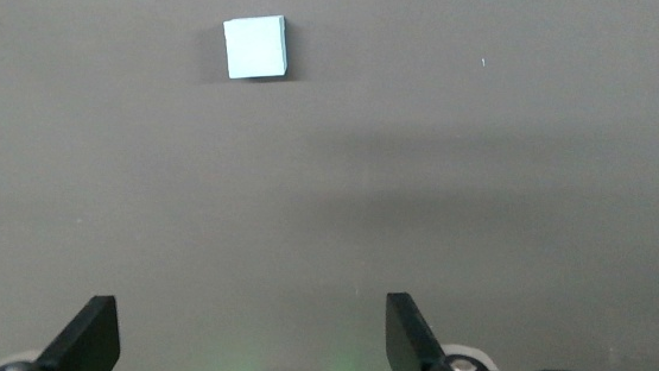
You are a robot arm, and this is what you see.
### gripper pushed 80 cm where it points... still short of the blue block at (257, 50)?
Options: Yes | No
No

